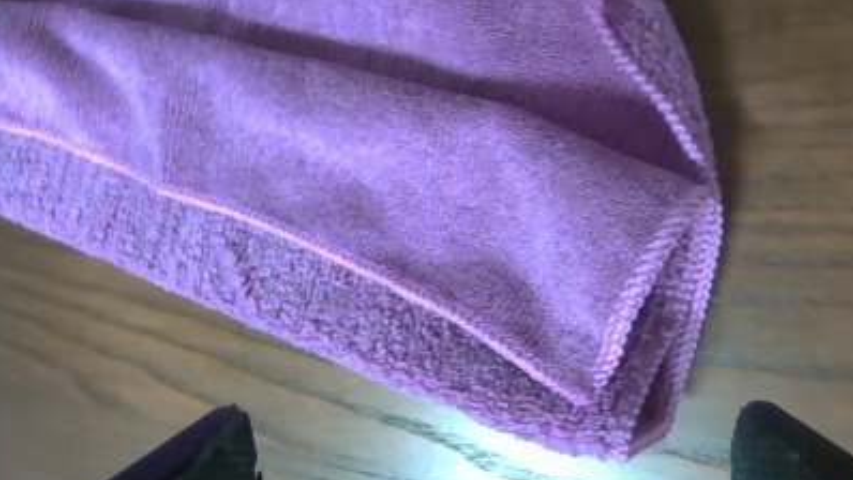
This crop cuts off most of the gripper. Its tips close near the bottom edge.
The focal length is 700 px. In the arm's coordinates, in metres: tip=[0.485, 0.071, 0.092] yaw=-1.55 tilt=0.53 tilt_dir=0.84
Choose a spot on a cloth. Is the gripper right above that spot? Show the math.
Cloth: pixel (311, 88)
Where the gripper would land: (608, 334)
Offset right in the picture: about -0.090 m
Offset up in the picture: about 0.059 m
Picture right, in the arm's axes = (cos(yaw), sin(yaw)) = (cos(-1.55), sin(-1.55)) = (0.021, -1.000)
Picture up, in the arm's axes = (-sin(yaw), cos(yaw)) = (1.000, 0.021)
Move = offset right * picture right + offset up * picture up = -0.090 * (0.021, -1.000) + 0.059 * (1.000, 0.021) = (0.057, 0.091) m
Target = tip + move = (0.485, 0.071) + (0.057, 0.091) = (0.542, 0.162) m
Distance to move = sqrt(0.057^2 + 0.091^2) = 0.107 m
Lined up (within 0.02 m)? 0.107 >= 0.02, so no
